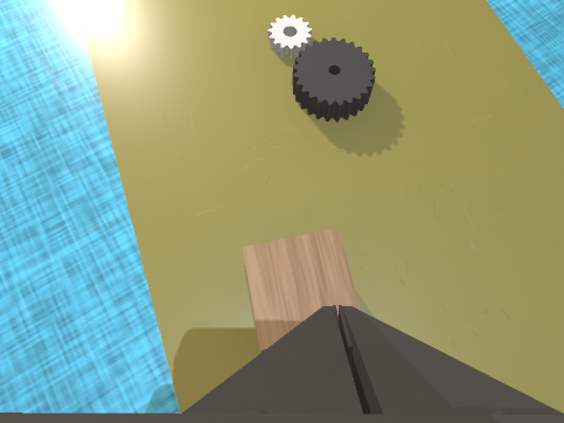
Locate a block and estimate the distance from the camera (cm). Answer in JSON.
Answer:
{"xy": [297, 281], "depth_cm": 19.5}

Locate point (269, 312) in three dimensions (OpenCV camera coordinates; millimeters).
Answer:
(-5, 41, 191)

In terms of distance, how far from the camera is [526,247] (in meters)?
0.244

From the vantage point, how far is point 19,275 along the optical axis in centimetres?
24.3

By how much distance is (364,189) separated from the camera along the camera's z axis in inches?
10.12

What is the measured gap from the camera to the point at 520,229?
24.8 cm

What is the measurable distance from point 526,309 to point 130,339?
200 mm

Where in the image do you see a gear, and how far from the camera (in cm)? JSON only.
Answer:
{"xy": [333, 78], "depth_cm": 26.3}

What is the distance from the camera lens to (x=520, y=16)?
0.996 ft

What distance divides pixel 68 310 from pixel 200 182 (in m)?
0.092

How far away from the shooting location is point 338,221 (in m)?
0.251

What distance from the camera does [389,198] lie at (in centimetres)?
25.5

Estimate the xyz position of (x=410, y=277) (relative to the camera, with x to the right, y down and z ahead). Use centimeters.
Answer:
(6.7, 3.4, 23.9)

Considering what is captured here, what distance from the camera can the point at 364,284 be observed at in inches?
9.38
